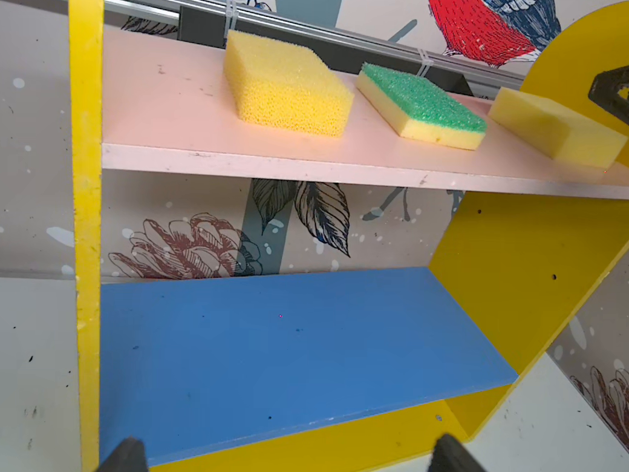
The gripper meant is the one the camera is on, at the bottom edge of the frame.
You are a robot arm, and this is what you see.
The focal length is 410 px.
Question: How far must the jaws travel forward to reach the level of the green-topped sponge @ (418, 109)? Report lengths in centimetres. Return JSON.
Answer: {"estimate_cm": 23.9}

Question: Please state the horizontal and vertical adjustment that aligns the gripper's axis with the green-topped sponge @ (418, 109). Report lengths in centimetres. Return JSON. Use signs: + is right and up.
Answer: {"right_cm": 10.2, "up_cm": 2.1}

Question: how far is the hand from the blue board @ (245, 360) at the finger tips
Report lengths in centimetres. Return JSON.
Answer: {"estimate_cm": 35.9}

